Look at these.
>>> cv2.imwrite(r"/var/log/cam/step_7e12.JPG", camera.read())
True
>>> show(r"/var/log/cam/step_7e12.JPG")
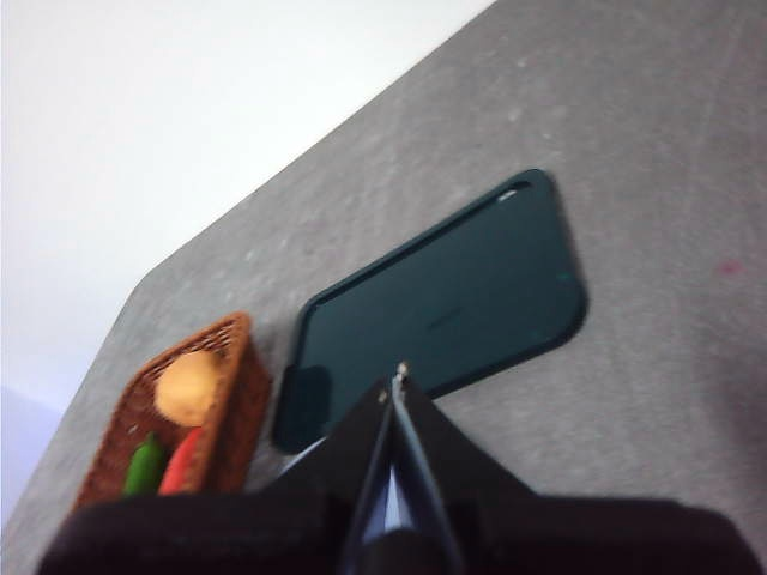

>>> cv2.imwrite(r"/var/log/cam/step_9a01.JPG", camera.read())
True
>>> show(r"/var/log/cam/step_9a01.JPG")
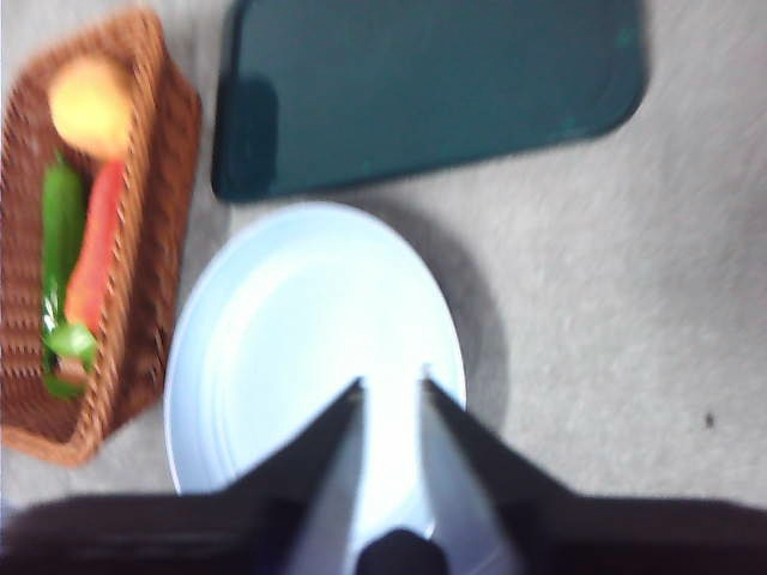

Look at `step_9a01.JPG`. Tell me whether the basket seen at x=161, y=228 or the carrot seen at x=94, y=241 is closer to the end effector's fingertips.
the basket

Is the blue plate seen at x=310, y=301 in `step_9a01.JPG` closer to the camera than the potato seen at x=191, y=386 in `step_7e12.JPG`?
yes

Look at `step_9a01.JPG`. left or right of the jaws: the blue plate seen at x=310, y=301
left

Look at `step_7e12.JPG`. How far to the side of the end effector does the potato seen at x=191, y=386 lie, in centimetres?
left: 17.0 cm

